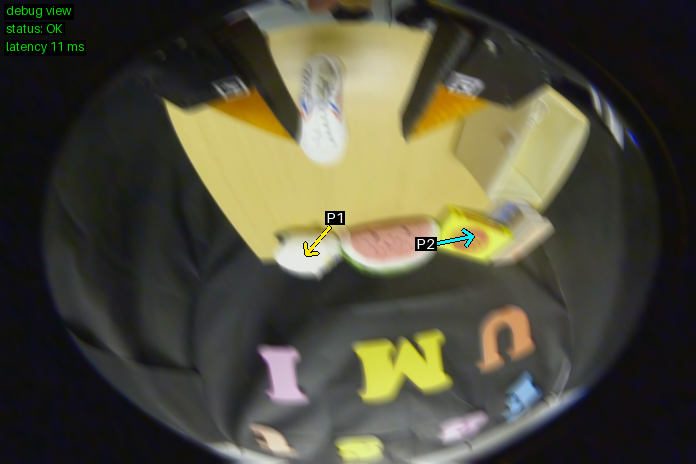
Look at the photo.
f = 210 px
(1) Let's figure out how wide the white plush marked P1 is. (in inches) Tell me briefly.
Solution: About 7.6 inches across.
